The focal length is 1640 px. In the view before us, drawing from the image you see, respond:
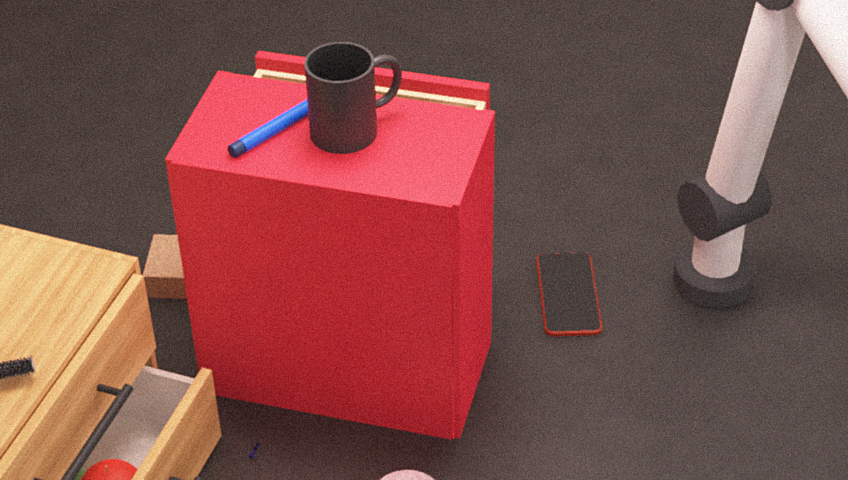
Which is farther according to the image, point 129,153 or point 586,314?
point 129,153

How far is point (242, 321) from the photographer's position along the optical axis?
1.860 m

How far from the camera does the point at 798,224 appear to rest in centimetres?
217.0

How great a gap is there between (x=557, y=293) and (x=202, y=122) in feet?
1.763

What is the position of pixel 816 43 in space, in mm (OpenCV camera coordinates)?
(401, -201, 1680)

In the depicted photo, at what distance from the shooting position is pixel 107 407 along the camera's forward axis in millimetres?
1745

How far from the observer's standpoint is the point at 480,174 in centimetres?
175.7

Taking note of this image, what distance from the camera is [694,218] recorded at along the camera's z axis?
6.539ft

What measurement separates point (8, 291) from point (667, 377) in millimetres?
774

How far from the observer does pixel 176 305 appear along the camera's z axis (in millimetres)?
2074

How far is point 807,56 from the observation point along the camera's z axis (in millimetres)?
2452

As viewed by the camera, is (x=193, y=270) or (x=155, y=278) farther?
(x=155, y=278)

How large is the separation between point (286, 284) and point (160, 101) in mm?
684

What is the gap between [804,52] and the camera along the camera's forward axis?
245.9 centimetres

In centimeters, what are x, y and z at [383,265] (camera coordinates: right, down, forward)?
(-4.3, 2.7, 174.4)

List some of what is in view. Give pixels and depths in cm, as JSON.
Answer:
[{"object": "marker", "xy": [268, 130], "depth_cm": 174.2}]

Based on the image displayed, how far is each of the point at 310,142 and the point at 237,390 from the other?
14.05 inches

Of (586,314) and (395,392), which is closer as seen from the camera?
(395,392)
